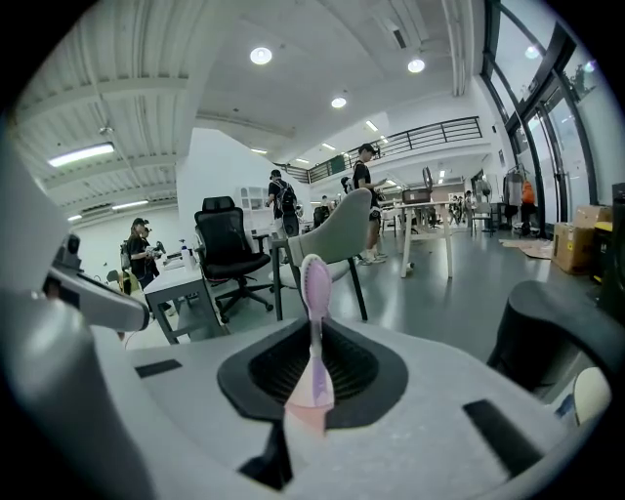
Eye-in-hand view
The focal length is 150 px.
- Please tell me the depth of the surface at <233, 225> as seen from the camera. Measure in meters. Answer in a sentence.
- From where the picture was taken, the surface at <233, 225> is about 1.51m away.
- What is the distance between the camera and the surface at <247, 219> (meters)? Answer in a sentence.
- The z-distance from the camera to the surface at <247, 219> is 3.51m.
- Can you tell me whether the surface at <269, 245> or the surface at <332, 117> is closer to the camera? Answer in a sentence.
- Between the surface at <332, 117> and the surface at <269, 245>, the nearer to the camera turns out to be the surface at <269, 245>.
- How far do you reckon the surface at <374, 132> is from the surface at <269, 245> (meters)? Answer in a sentence.
- The distance of the surface at <374, 132> from the surface at <269, 245> is about 6.28m.
- Tell me the distance from the viewpoint to the surface at <434, 211>. Measure in meters. Answer in a sentence.
- From where the picture was taken, the surface at <434, 211> is about 5.01m away.
- how far is it the surface at <233, 225> to the surface at <434, 211>
Measure in meters. Answer in a sentence.
- Taking depth into account, the surface at <233, 225> and the surface at <434, 211> are 6.87m apart.
- Can you tell how far the surface at <349, 126> is from the camera (meters)? Answer in a sentence.
- In camera coordinates, the surface at <349, 126> has a depth of 5.20m.
- Please tell me the depth of the surface at <374, 132> as seen from the camera. Measure in meters. Answer in a sentence.
- The image puts the surface at <374, 132> at a depth of 5.15m.
